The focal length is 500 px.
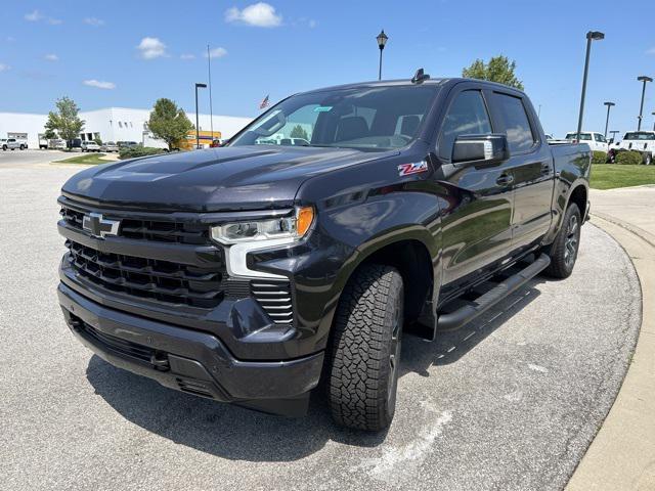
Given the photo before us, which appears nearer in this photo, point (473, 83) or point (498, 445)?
point (498, 445)

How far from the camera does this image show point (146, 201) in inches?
84.2

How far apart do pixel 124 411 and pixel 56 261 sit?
4.00 m

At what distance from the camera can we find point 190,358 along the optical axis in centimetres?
210

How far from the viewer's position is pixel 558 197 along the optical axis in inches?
193

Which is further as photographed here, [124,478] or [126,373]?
[126,373]

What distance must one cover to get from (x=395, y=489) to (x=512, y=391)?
1.24 meters

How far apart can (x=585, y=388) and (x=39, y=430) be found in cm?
317

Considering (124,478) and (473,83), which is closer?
(124,478)

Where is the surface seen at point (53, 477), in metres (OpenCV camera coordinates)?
(-1.23, 1.04, 2.24)

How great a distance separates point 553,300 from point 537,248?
533mm

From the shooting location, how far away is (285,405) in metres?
2.20

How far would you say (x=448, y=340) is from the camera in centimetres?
387

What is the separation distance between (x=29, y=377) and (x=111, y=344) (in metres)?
1.14

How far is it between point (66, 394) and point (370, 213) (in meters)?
2.14

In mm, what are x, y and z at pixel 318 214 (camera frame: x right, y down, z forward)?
(-36, -131, 2080)

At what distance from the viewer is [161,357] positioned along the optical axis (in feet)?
7.27

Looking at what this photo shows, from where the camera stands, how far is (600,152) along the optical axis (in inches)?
1207

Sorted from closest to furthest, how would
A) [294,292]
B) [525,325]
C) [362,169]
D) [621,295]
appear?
[294,292] → [362,169] → [525,325] → [621,295]

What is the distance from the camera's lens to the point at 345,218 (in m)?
2.20

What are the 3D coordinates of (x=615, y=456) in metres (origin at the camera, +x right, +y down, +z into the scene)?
(1.41, 1.03, 2.42)

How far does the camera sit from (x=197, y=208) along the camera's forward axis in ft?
6.66

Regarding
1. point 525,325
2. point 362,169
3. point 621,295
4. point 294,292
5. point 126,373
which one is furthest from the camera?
point 621,295
